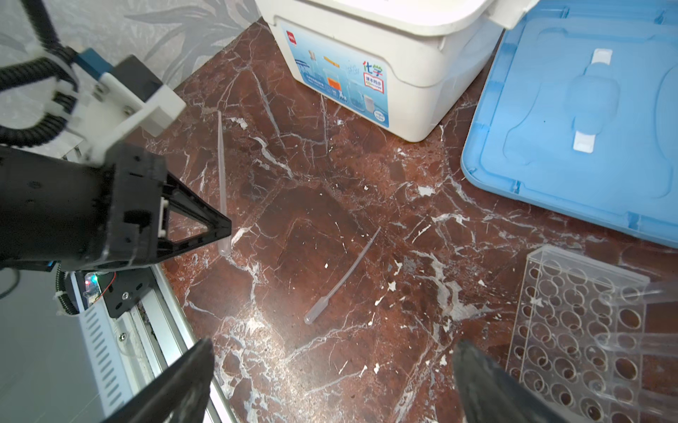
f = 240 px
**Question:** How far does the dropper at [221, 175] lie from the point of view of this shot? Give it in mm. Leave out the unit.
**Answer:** 402

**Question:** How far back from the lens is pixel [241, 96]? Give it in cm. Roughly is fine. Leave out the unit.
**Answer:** 47

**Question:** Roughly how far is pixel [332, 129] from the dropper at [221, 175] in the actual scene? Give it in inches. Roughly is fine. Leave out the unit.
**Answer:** 8

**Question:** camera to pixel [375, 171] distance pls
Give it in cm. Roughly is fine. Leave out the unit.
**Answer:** 34

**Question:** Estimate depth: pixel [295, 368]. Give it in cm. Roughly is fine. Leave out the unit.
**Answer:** 27

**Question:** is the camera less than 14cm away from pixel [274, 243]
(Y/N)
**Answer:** N

